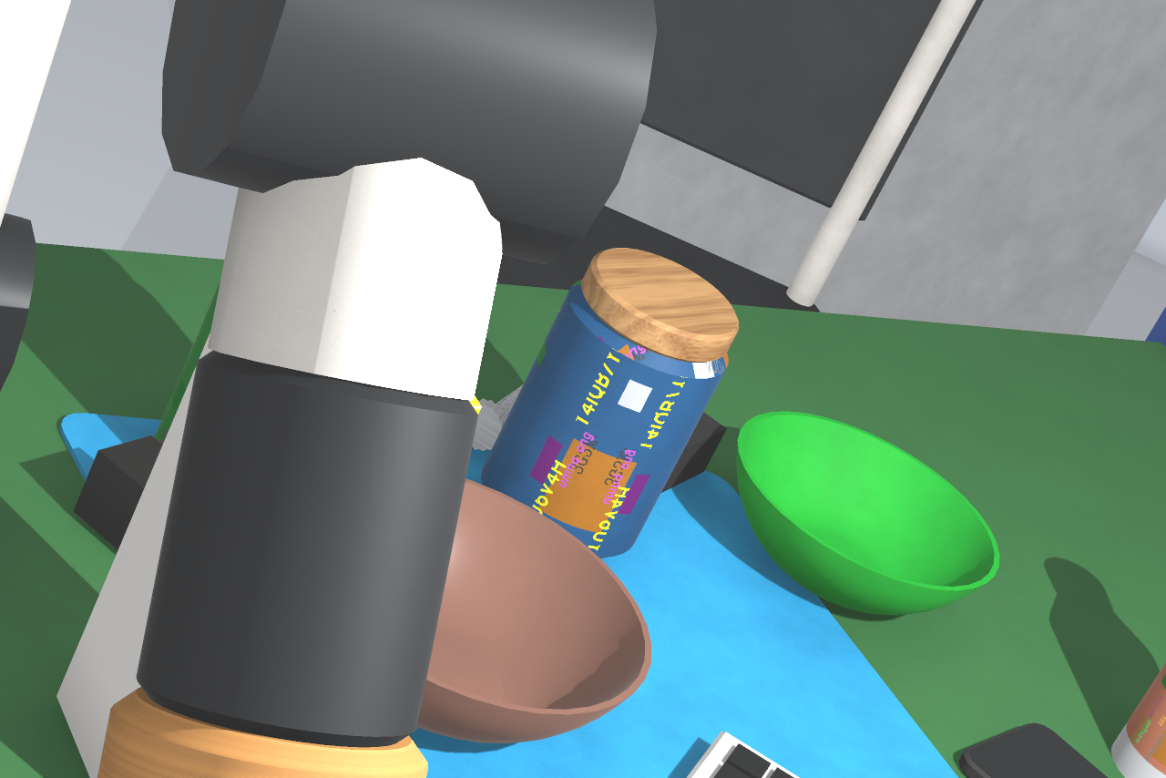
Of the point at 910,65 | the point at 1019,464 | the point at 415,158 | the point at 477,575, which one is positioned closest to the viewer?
the point at 415,158

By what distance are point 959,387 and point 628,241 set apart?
925mm

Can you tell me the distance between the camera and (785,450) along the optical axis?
1386mm

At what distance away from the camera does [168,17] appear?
12.194 feet

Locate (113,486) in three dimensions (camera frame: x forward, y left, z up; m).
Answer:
(1.107, 0.190, -0.040)

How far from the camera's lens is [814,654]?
1.28 meters

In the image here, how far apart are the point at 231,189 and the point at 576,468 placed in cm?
218.4

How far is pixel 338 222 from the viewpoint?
21.85 inches

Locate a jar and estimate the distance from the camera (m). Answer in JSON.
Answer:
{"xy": [614, 396], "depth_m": 1.216}

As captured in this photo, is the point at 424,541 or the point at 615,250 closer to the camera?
the point at 424,541

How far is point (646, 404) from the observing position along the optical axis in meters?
1.22

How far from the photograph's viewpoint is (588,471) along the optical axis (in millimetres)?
1233

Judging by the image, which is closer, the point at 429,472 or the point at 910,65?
the point at 429,472

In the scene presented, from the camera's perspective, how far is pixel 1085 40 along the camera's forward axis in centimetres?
295.2

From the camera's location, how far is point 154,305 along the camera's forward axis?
130.2 cm

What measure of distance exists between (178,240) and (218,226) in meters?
0.08

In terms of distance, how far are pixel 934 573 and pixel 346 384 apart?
2.780 feet

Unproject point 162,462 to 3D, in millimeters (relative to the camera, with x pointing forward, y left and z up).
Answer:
(962, 148, -26)
